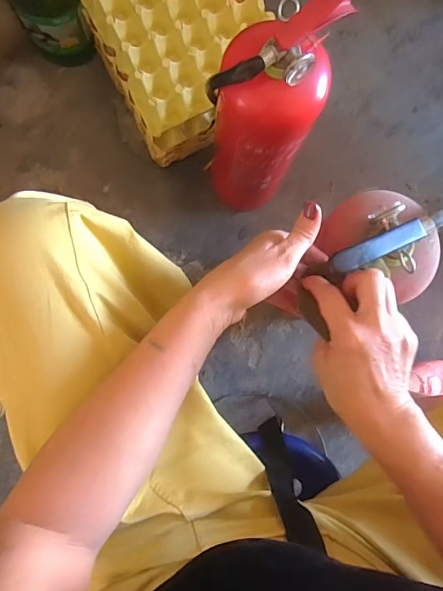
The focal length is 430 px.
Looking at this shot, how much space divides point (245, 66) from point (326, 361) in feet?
0.985

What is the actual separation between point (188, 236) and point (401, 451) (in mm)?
587

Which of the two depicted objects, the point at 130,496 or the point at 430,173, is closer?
the point at 130,496

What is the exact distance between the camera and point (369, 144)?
855mm

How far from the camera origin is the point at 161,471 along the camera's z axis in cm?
39.7

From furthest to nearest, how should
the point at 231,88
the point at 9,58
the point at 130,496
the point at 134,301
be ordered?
the point at 9,58 > the point at 231,88 > the point at 134,301 > the point at 130,496

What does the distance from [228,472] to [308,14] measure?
46.5 cm

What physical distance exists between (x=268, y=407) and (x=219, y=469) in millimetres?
379

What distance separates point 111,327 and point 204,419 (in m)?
0.145

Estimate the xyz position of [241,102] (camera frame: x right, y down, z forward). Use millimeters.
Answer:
(23, -222, 483)

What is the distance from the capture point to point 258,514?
1.330ft

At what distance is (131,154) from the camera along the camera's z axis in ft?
2.742

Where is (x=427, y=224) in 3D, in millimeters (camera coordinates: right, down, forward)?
(201, -70, 413)

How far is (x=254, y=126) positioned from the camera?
0.509 meters

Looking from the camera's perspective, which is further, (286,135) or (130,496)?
(286,135)

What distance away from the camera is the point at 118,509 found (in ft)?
1.090

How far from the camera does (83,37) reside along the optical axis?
760 millimetres

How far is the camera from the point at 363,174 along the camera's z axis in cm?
85.5

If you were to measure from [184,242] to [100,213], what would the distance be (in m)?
0.470

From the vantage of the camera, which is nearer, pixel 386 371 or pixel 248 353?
pixel 386 371

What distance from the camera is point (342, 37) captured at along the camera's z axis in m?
0.874

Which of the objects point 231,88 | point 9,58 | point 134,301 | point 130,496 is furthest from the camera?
point 9,58

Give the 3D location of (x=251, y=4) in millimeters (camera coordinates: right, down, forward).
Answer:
(50, -475, 680)
